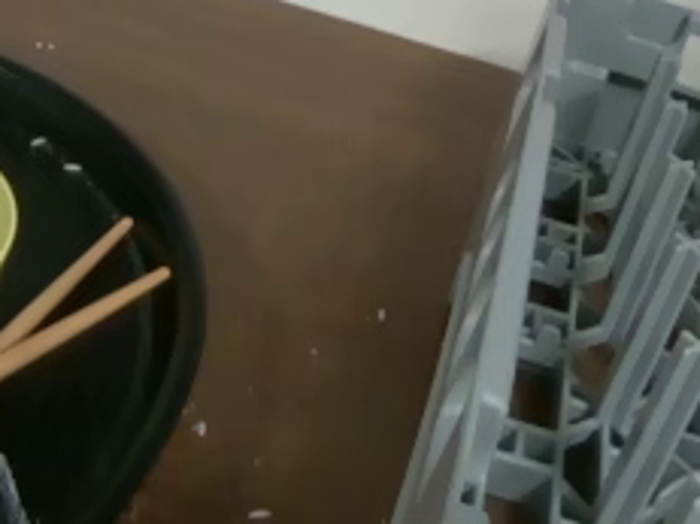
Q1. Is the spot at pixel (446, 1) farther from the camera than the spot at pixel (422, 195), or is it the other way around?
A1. The spot at pixel (446, 1)

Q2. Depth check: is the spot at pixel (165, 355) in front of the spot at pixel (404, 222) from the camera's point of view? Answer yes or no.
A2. Yes

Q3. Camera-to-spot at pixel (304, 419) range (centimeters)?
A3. 34.5 cm

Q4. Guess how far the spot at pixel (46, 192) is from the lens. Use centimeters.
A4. 40.9 cm

